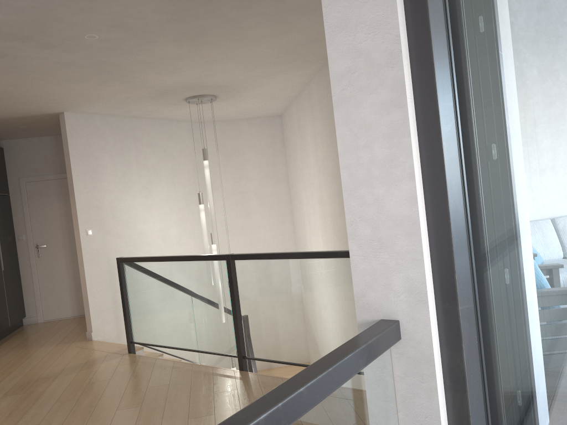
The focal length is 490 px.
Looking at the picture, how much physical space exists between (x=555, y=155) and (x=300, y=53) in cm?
358

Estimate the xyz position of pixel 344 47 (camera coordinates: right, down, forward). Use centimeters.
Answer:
(16, -42, 125)

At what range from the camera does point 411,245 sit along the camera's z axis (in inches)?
47.0

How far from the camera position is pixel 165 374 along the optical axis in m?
4.30

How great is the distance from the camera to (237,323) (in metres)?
4.15

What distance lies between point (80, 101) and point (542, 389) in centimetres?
523

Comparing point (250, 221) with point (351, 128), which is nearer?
point (351, 128)

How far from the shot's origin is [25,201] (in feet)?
23.4

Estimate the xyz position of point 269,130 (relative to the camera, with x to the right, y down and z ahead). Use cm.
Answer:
(-21, -129, 770)

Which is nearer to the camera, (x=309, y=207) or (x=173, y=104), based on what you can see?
(x=173, y=104)

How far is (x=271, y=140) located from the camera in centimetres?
771

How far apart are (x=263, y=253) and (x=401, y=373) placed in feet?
8.93

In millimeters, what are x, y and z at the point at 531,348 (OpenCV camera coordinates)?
(613, 338, 1215)

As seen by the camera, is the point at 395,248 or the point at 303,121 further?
the point at 303,121

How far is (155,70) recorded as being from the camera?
4.44 metres

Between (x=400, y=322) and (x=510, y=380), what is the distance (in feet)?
1.06

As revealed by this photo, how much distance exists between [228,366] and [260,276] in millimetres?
2716

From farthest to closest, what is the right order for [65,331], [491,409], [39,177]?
[39,177]
[65,331]
[491,409]

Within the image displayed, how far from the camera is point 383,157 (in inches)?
47.8

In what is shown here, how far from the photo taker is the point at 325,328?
3.67 m

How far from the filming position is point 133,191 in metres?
6.41

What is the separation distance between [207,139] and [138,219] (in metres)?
1.80

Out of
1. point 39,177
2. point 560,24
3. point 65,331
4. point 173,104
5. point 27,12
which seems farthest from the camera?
point 39,177
